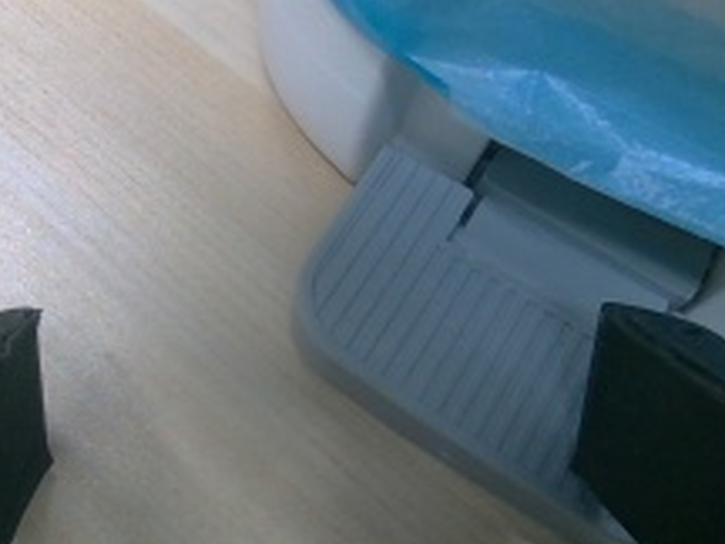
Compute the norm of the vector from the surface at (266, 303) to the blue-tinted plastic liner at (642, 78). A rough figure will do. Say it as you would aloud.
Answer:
six centimetres
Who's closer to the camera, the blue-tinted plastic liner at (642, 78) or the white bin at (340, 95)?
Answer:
the blue-tinted plastic liner
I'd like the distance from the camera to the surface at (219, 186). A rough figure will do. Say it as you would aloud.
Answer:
thirteen centimetres
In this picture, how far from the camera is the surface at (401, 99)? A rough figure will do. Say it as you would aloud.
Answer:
eleven centimetres
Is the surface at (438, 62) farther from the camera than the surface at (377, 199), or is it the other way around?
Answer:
the surface at (377, 199)
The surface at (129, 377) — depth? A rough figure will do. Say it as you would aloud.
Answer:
eleven centimetres
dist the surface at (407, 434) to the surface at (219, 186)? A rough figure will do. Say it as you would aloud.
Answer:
six centimetres
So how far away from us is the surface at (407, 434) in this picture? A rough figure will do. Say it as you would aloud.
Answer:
eleven centimetres
